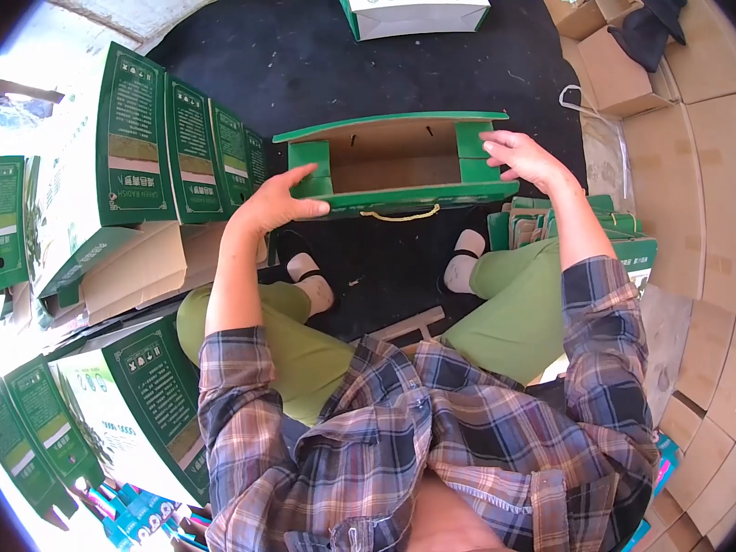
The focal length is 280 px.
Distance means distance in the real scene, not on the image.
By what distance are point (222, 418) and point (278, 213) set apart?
9.52 inches

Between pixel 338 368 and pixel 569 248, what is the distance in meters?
0.38

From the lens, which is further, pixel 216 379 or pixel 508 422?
pixel 216 379

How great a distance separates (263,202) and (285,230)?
399 mm

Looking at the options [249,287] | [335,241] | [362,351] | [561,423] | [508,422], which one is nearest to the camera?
[561,423]

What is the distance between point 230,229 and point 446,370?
13.45 inches

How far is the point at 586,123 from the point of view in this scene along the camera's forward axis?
0.58 m

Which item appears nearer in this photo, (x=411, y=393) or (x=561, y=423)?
(x=561, y=423)

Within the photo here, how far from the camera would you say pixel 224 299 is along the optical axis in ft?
0.96

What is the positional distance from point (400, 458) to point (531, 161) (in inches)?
14.39

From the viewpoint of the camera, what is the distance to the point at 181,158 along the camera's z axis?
1.053 feet

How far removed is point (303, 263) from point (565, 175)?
0.58 meters

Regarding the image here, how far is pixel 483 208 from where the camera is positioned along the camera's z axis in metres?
0.63

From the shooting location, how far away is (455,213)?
66.2 centimetres

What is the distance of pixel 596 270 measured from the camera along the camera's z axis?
9.46 inches

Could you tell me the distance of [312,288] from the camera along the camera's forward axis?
60.9 centimetres

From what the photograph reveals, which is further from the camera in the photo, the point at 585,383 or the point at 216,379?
the point at 216,379

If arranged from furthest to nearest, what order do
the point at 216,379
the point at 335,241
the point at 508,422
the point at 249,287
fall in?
1. the point at 335,241
2. the point at 249,287
3. the point at 216,379
4. the point at 508,422

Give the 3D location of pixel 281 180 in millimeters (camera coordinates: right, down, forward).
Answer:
(-113, -124, 341)

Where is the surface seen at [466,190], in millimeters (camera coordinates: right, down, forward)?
(131, -115, 349)

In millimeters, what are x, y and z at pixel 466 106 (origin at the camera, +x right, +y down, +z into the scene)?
(257, -447, 613)

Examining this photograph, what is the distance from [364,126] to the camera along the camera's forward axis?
43.1 cm

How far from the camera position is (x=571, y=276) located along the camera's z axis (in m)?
0.27
